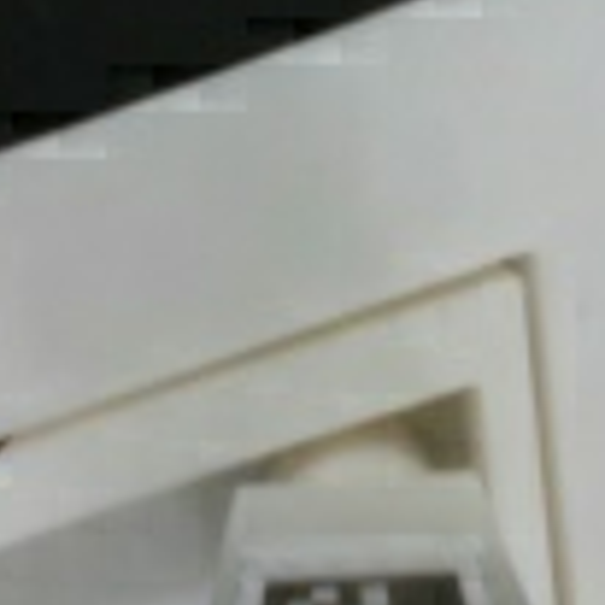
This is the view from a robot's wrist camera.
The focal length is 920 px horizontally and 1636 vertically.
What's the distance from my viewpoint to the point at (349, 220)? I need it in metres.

The camera is 0.120 metres from the point at (349, 220).

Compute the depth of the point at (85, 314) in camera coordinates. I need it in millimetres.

Close to 123 millimetres.

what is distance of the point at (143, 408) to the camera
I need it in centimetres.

About 12.4 centimetres from the camera.

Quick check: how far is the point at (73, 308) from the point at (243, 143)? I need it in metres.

Around 0.026 metres, point to point.

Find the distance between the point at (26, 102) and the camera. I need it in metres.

I'd estimate 0.149 metres.

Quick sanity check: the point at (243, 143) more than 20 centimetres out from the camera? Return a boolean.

False

